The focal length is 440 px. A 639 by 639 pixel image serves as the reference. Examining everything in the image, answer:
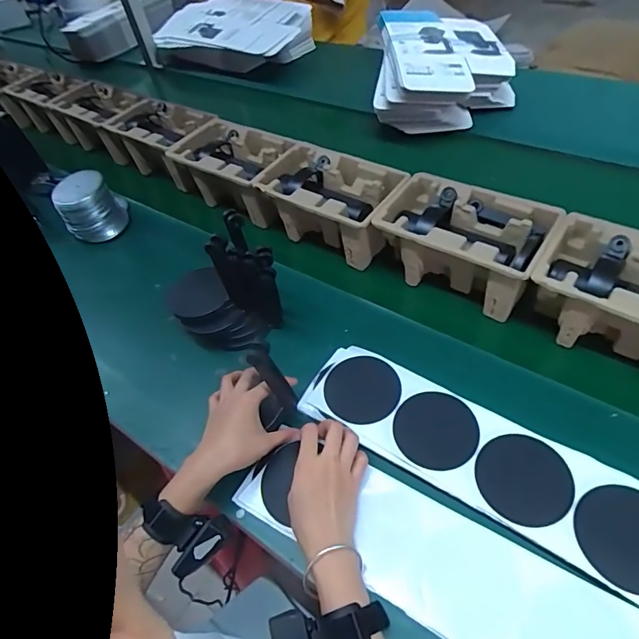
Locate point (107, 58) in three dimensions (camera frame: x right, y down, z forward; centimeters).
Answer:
(-72.0, -88.9, 150.6)

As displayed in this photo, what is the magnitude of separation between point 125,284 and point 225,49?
0.815 m

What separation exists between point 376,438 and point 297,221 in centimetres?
38.2

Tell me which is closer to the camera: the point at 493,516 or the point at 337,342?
the point at 493,516

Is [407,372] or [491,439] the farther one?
[407,372]

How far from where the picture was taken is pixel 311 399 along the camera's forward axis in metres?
0.557

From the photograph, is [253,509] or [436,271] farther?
[436,271]

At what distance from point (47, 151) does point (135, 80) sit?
1.529 ft

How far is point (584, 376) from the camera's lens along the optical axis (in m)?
0.570

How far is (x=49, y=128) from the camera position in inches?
45.60

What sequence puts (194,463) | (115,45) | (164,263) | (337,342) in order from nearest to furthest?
(194,463), (337,342), (164,263), (115,45)

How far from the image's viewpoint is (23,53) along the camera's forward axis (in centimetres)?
186.5

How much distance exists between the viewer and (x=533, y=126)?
971 millimetres

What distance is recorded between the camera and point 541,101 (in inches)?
37.61

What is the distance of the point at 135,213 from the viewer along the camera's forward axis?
2.857ft

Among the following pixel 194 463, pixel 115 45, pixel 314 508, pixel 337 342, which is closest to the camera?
pixel 314 508

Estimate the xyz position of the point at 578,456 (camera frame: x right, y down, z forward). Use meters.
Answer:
(0.277, 0.146, 0.473)

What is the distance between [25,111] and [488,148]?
114.3 centimetres

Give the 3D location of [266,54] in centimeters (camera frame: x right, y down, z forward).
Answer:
(-14.3, -70.9, 118.5)

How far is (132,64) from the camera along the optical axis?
1429 millimetres

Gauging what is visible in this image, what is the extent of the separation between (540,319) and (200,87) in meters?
1.218

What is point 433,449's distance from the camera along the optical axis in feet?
1.627

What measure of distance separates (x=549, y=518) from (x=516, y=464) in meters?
0.057
